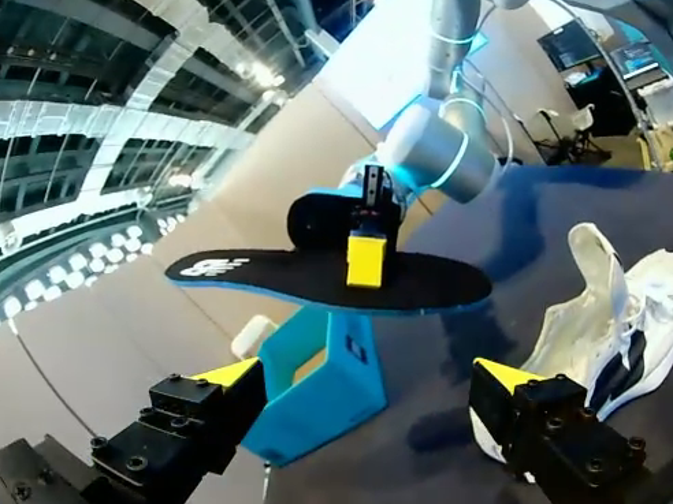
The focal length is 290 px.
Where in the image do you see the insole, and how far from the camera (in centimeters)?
(333,280), 19.3 centimeters

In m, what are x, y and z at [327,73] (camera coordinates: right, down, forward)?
(-0.099, -1.320, 1.847)

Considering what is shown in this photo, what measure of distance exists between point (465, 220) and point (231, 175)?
7.643 feet

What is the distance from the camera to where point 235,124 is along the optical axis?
6346 mm

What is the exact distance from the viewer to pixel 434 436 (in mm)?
311

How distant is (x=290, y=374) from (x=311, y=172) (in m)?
1.89

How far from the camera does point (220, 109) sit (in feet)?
19.35

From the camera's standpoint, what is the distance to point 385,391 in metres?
0.47

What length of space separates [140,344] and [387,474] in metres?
1.88

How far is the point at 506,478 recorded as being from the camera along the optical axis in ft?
0.61

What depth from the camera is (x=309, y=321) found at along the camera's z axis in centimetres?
79.0

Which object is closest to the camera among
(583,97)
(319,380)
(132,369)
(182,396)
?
(182,396)

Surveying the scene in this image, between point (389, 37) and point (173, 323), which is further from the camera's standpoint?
point (173, 323)

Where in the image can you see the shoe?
(620, 314)

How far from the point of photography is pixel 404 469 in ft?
0.97

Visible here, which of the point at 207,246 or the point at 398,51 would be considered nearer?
the point at 398,51

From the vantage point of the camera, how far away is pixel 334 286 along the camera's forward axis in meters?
0.19

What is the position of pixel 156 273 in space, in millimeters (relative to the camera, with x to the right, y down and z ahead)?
(-1523, 177, 2096)

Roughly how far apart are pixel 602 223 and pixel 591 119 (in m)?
1.78
